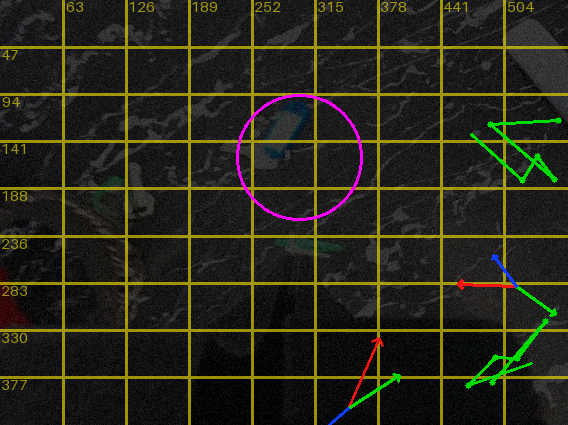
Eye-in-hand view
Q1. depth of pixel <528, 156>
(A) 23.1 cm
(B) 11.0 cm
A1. (A)

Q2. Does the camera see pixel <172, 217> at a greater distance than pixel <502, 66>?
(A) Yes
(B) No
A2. (A)

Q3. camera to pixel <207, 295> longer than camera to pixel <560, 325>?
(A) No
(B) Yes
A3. (B)

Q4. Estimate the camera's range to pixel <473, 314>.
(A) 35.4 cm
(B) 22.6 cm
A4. (B)

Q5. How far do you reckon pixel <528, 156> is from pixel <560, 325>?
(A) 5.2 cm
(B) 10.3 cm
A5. (B)

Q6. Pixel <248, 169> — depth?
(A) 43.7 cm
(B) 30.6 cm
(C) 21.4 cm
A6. (B)

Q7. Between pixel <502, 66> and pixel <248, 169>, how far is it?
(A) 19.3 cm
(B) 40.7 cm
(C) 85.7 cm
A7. (A)

